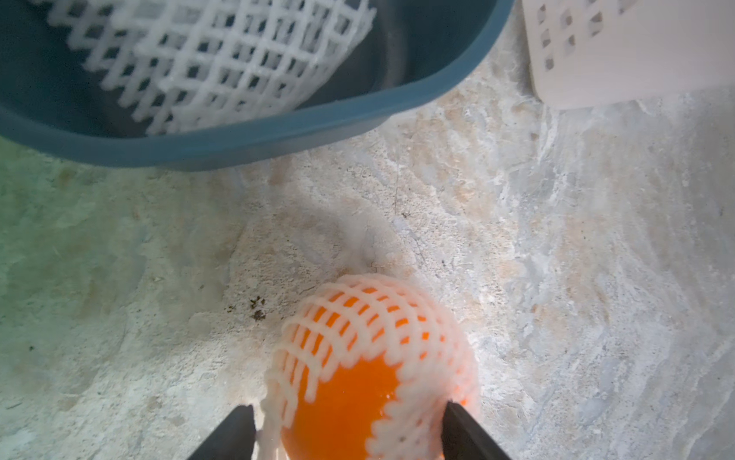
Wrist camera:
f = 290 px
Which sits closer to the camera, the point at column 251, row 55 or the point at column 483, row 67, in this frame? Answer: the point at column 251, row 55
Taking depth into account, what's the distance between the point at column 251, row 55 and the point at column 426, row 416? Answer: 118 mm
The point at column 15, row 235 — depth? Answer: 107 mm
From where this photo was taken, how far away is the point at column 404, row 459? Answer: 78 mm
